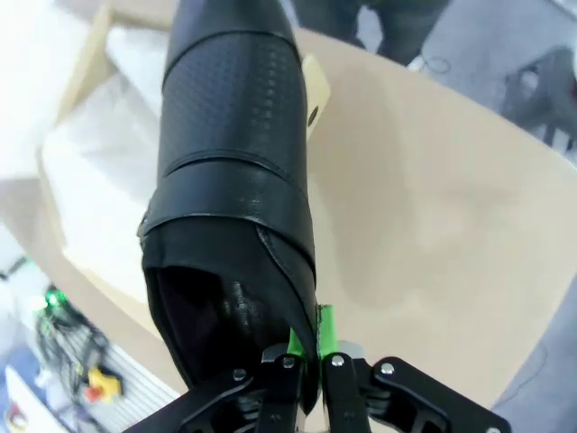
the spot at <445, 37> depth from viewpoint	1.073 metres
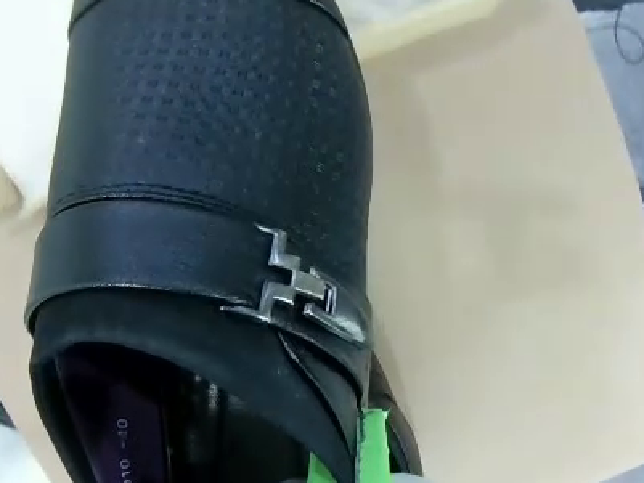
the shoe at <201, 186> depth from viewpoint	0.119 metres
